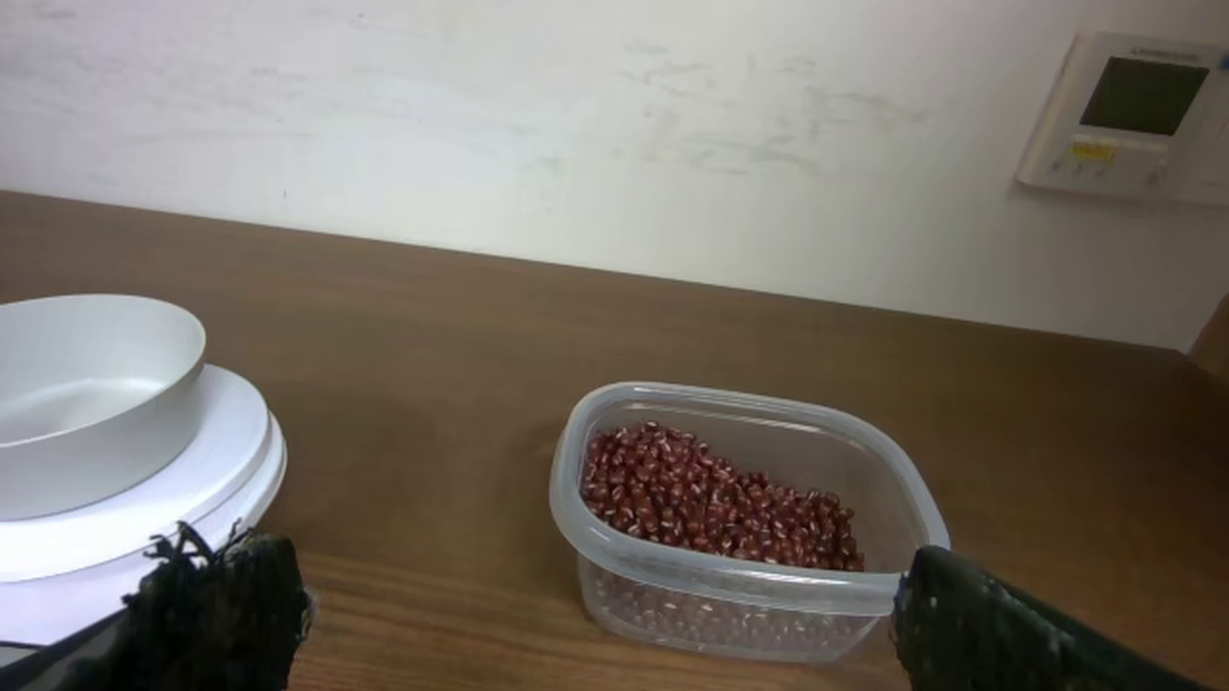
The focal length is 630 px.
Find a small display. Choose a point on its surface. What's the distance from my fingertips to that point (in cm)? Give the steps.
Where the fingertips would meet: at (608, 573), depth ~ 9.5 cm
Small display: at (1126, 112), depth ~ 51.9 cm
Ahead = object depth - fingertip depth = 51.9 - 9.5 = 42.4 cm
Right of the fingertips ~ 43.5 cm
Down from the fingertips ~ -23.0 cm
Total distance = sqrt(ahead**2 + right**2 + down**2) = sqrt(42.4**2 + 43.5**2 + (-23.0)**2) = 65.0 cm
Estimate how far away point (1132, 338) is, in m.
0.622
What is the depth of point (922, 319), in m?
0.613
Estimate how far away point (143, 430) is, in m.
0.251
